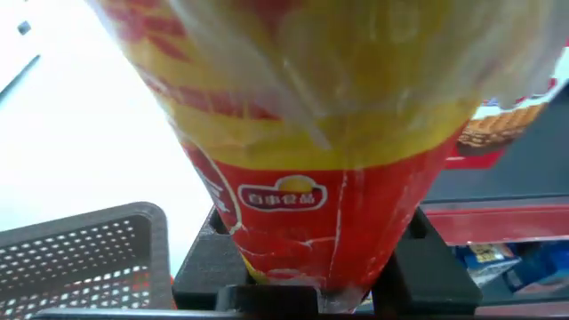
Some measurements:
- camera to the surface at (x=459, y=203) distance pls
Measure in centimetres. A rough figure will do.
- ~26 cm
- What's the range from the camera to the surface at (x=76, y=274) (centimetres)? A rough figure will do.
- ~33 cm
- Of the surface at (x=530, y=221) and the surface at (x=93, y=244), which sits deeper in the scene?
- the surface at (x=93, y=244)
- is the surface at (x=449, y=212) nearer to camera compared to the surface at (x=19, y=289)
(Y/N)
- Y
